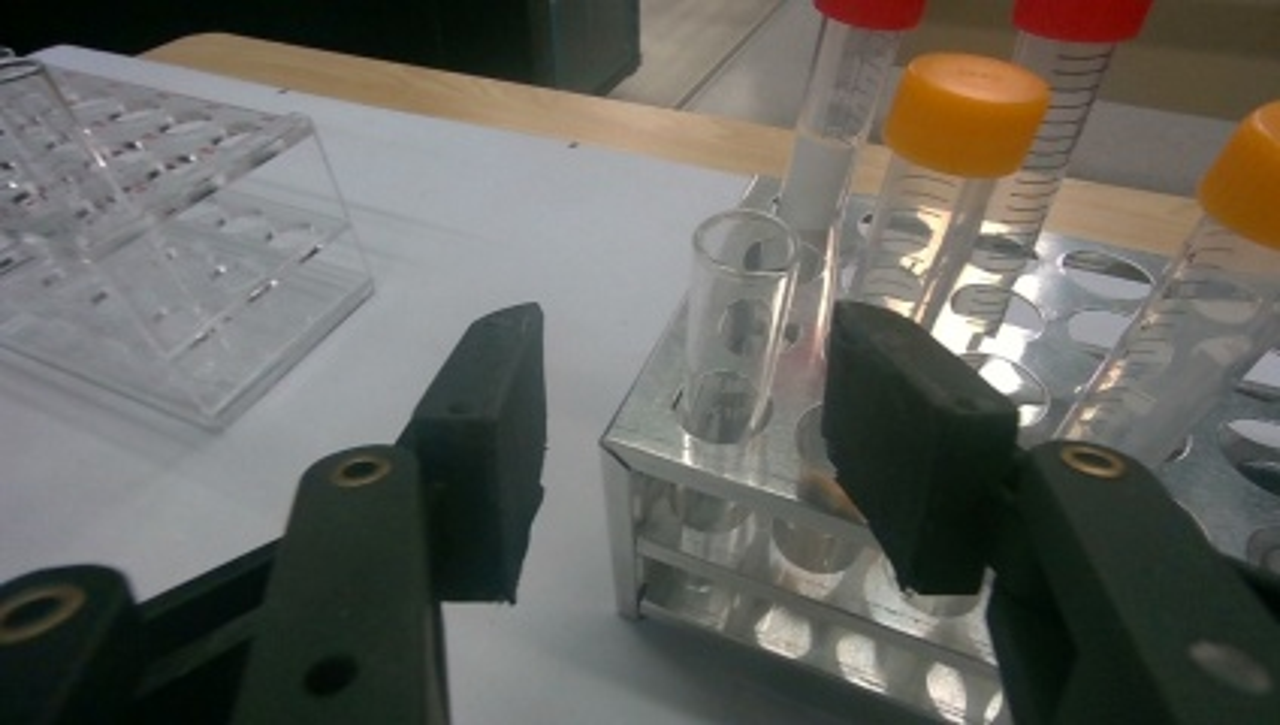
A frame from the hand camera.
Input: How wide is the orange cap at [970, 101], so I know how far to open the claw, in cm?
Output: About 2.0 cm, judging by the image.
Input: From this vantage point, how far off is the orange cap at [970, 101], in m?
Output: It's about 0.090 m away.
